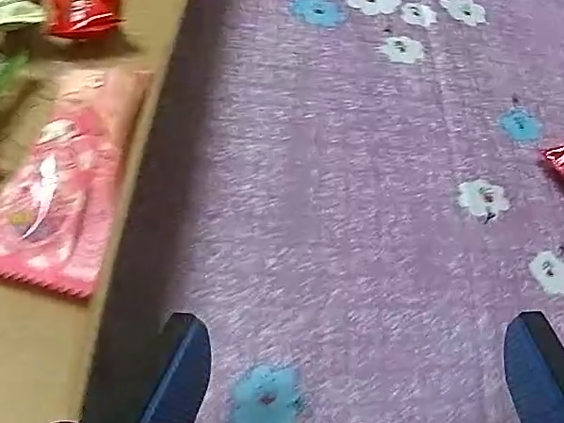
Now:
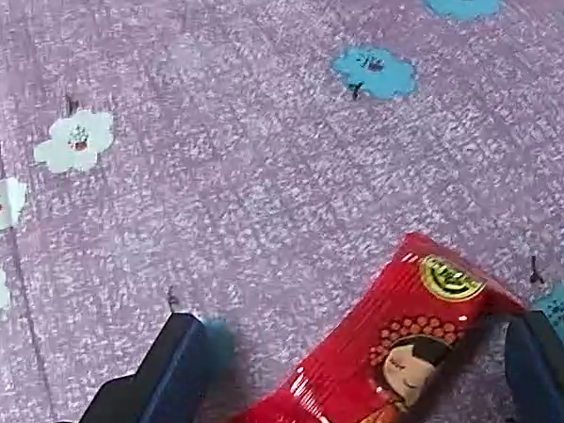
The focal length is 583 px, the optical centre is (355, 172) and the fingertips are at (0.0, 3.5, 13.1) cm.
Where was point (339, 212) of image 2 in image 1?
out of view
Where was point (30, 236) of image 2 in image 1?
[438, 37]
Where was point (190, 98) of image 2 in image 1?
[526, 24]
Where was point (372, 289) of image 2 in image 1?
out of view
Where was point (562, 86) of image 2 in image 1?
out of view
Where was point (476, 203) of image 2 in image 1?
out of view
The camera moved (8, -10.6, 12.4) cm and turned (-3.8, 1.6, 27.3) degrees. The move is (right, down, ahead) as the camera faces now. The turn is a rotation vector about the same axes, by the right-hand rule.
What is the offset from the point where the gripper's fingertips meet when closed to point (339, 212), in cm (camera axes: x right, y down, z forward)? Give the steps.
Match in image 1: out of view, so can't triangulate
Depth ≈ 14.0 cm
Right of the camera = (x - centre x) · depth / focal length = (339 - 355) · 14.0 / 583 = -0.4 cm
Down from the camera = (y - centre y) · depth / focal length = (212 - 172) · 14.0 / 583 = 1.0 cm
From the fingertips = (right, down, depth) - fingertips = (-0.4, 1.0, 14.0) - (0.0, 3.5, 13.1) = (-0.4, -2.5, 0.9) cm
If I closed now, would that point be between the fingertips? no
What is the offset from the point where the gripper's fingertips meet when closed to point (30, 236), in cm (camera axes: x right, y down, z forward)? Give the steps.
Match in image 1: (438, 37)
Lens distortion: too large to triangulate
Depth ≈ 13.6 cm
Right of the camera ≈ -8.6 cm
Down from the camera ≈ 1.7 cm
From the fingertips = (right, down, depth) - fingertips = (-8.6, 1.7, 13.6) - (0.0, 3.5, 13.1) = (-8.6, -1.8, 0.5) cm
If I closed now, would that point be between the fingertips? no
